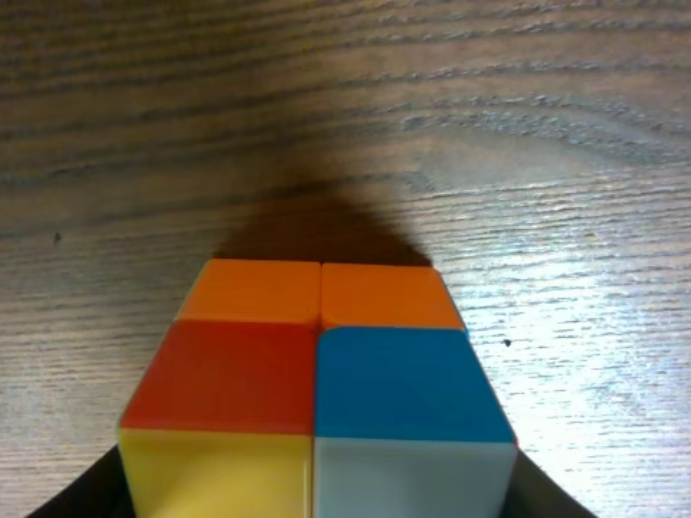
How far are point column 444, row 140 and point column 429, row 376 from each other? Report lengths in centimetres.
4.7
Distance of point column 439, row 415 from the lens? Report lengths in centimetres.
6.4
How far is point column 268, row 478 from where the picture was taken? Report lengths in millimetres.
61
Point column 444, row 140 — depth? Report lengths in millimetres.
93
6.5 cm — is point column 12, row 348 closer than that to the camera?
no
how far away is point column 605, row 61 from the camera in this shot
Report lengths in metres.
0.089
